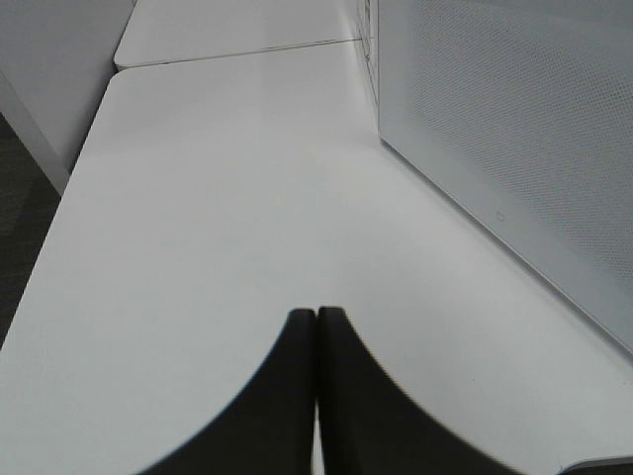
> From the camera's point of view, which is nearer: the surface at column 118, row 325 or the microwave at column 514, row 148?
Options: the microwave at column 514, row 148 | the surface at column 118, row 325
the microwave at column 514, row 148
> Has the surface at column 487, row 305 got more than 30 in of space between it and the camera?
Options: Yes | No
No
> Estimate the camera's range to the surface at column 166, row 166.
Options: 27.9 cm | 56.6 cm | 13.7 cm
56.6 cm
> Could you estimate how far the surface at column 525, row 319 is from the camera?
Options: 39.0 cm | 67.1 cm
39.0 cm
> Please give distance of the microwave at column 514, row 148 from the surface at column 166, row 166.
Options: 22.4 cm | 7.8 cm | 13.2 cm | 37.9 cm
37.9 cm
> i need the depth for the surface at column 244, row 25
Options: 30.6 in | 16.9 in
30.6 in
